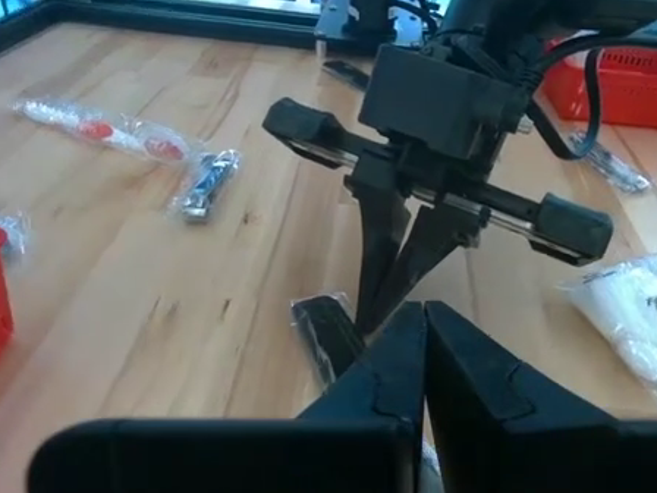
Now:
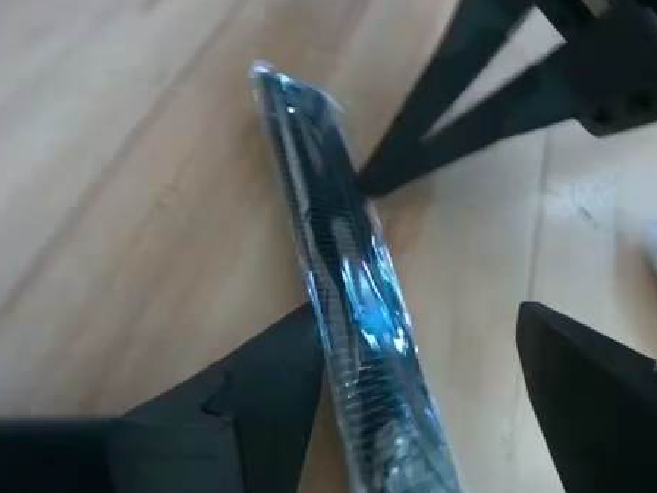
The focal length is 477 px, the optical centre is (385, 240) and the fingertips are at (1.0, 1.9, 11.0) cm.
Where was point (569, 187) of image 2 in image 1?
[493, 286]
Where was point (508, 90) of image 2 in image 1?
[406, 248]
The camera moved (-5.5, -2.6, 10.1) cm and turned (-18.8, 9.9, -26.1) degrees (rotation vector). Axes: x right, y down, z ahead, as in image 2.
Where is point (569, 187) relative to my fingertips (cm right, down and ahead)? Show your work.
In image 1: (493, 286)
Lens distortion: small
Without the rotation = (493, 286) rotated by (18.8, -9.9, 26.1) degrees = (416, 158)
Shift in x = 416 − 569 = -153 px
Pixels from centre = 416 − 385 = 31 px
Depth = (focal length × move right − pixels from centre × move ahead) ÷ shift = (477 × (-5.5) − 31 × 10.1) ÷ (-153) = (-2623.5 − 313.1) ÷ (-153) = -2936.6 ÷ (-153) = 19.2 cm
Right of the camera = (x − centre x) × depth ÷ focal length = (569 − 385) × 19.2 ÷ 477 = 7.4 cm
Down from the camera = (y − centre y) × depth ÷ focal length = (187 − 240) × 19.2 ÷ 477 = -2.1 cm
Offset = (right, down, depth) − fingertips = (7.4, -2.1, 19.2) − (1.0, 1.9, 11.0) = (6.4, -4.0, 8.2) cm
Would the fingertips close on that exact spot? no
